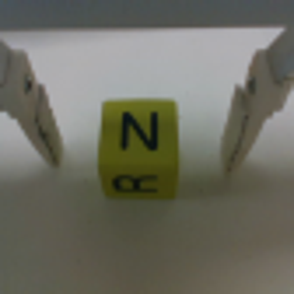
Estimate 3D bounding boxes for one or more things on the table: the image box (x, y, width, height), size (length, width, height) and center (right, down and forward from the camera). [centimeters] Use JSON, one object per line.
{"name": "yellow letter cube", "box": [98, 98, 80, 102], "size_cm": [3.6, 3.4, 3.4], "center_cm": [-0.3, 0.2, 17.2]}

